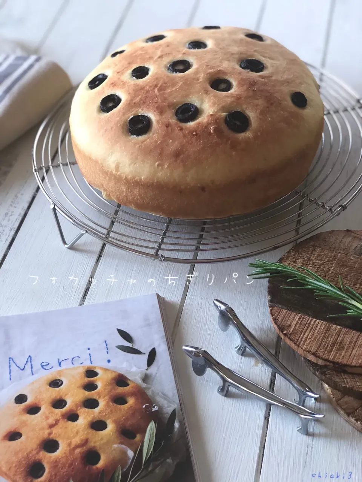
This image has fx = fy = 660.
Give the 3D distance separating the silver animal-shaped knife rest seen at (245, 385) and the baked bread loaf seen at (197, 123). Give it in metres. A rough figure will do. 0.17 metres.
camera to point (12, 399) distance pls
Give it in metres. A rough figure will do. 0.41 metres.
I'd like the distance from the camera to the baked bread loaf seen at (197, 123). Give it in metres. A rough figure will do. 0.44 metres.
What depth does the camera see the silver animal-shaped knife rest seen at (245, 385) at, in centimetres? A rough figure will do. 40 centimetres.
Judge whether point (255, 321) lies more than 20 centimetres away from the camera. Yep.
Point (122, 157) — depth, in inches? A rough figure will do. 17 inches.
